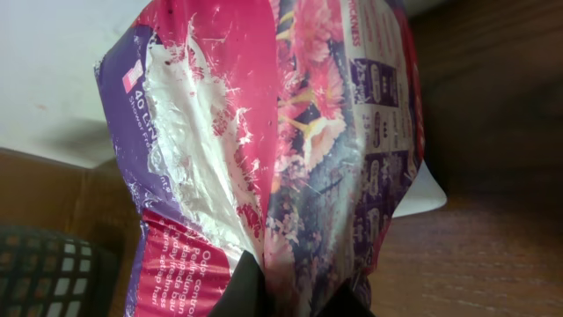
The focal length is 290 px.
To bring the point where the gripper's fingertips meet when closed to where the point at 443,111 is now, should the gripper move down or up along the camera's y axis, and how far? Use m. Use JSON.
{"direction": "up", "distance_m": 0.067}

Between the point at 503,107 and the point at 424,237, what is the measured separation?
0.308 ft

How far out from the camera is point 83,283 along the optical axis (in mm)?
414

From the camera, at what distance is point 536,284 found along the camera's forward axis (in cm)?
14.2

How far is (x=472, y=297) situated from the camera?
0.512 ft

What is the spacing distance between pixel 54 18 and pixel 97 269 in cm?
35.1

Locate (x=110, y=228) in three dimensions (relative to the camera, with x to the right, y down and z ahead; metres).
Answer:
(-0.321, 0.136, 0.540)

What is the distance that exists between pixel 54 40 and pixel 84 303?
14.13 inches

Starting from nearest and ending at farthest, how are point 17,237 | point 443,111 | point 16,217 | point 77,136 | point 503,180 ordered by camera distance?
point 503,180 < point 443,111 < point 17,237 < point 77,136 < point 16,217

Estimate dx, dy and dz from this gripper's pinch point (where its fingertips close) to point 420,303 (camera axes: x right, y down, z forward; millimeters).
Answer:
(86, 54, 76)

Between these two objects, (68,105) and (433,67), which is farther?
(68,105)

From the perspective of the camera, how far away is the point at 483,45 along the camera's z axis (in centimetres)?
19.3

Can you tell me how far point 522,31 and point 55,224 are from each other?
0.90 metres

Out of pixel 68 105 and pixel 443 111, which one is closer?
pixel 443 111

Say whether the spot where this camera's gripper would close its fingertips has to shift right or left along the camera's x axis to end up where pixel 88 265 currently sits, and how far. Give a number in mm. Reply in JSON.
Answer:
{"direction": "left", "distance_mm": 287}

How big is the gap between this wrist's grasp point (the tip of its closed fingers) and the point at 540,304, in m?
0.14

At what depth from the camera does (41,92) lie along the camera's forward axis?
40.6 cm

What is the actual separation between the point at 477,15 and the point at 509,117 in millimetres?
84

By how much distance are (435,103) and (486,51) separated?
45 millimetres

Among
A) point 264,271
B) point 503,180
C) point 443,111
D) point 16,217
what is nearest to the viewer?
point 264,271

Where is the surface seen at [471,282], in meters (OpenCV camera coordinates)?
(0.108, 0.070, 0.159)

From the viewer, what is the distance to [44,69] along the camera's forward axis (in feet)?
1.16

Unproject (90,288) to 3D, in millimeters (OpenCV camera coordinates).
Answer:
(-281, 195, 420)

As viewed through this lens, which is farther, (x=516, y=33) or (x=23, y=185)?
(x=23, y=185)

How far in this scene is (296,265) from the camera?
66mm

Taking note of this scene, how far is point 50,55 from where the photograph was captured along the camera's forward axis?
0.33 meters

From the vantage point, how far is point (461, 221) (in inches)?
6.73
